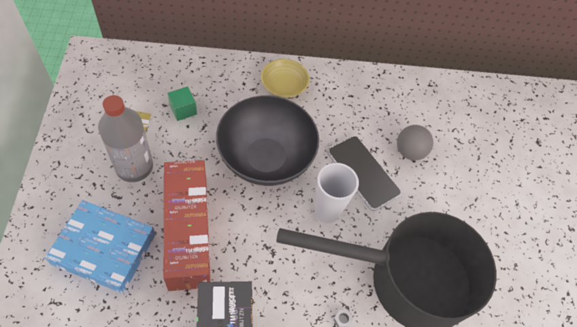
**Question:** Which lies at a shorter distance from the camera: the nut at <344, 313> or the bowl at <267, 139>?
**Answer:** the nut

**Question:** From the camera's point of view, which is nearer: the spot at pixel <173, 225> or the spot at pixel <393, 186>?
**Answer:** the spot at pixel <173, 225>

**Question:** Which is nearer to us in this shot, the box at <101, 246> or the spot at pixel <237, 293>?
**Answer:** the spot at pixel <237, 293>

